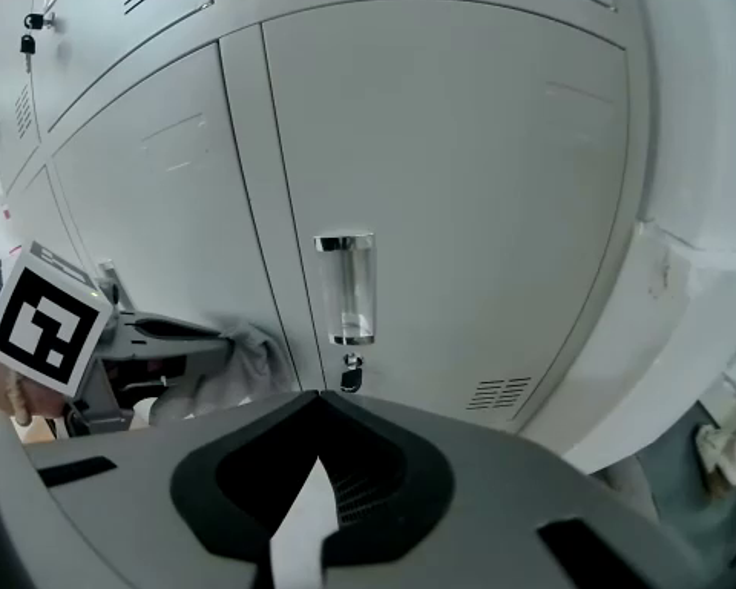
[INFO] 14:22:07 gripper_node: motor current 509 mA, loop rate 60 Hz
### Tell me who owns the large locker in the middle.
Can't tell from the photo.

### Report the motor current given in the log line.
The motor current is 509 mA.

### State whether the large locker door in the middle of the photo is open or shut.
The large locker door is shut.

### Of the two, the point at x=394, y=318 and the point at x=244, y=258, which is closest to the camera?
the point at x=244, y=258

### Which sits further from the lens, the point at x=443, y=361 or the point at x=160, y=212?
the point at x=443, y=361

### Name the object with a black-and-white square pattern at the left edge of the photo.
It is a white block with a fiducial marker printed on it.

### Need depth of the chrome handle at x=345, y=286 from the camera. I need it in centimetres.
18.5 centimetres

